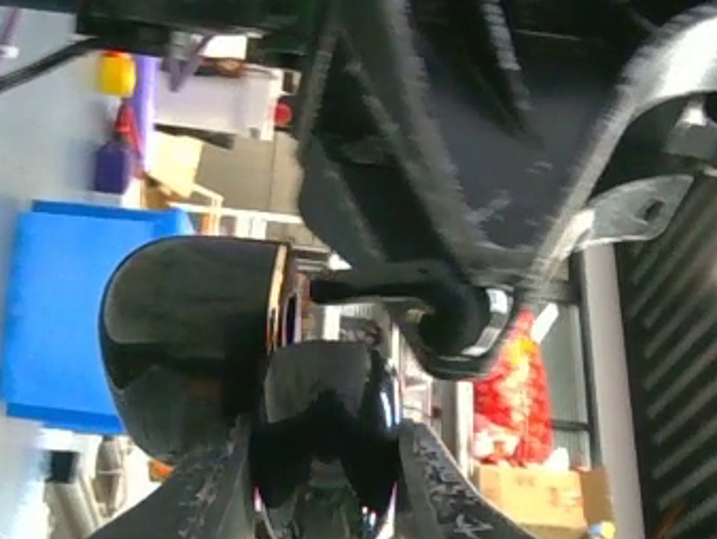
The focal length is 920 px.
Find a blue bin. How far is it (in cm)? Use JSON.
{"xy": [75, 238], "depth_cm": 61.8}
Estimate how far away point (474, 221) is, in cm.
14.1
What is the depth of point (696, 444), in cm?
397.5
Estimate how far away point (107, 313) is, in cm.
13.8
